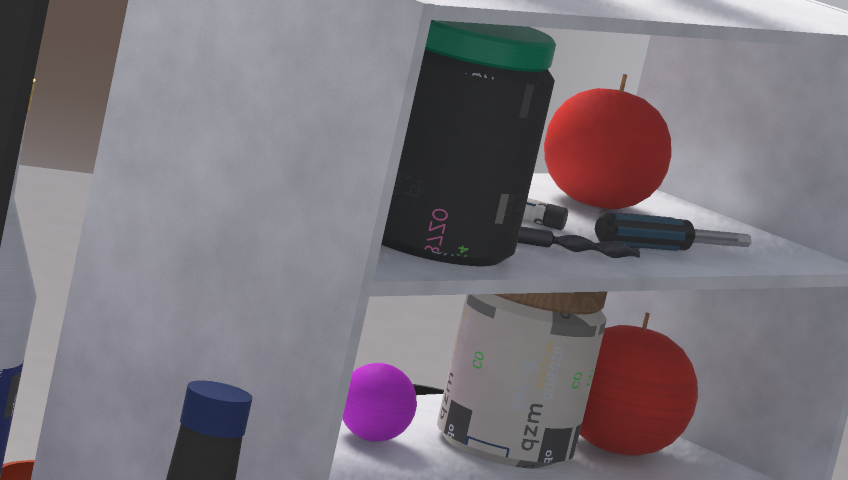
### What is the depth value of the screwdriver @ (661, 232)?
~5.8ft

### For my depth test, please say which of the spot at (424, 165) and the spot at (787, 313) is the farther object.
the spot at (787, 313)

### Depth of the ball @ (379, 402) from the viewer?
~5.8ft

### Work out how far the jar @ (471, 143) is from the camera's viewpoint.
~5.3ft

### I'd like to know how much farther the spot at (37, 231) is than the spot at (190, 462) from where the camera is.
~15.2ft

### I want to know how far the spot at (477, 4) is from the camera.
~5.2ft

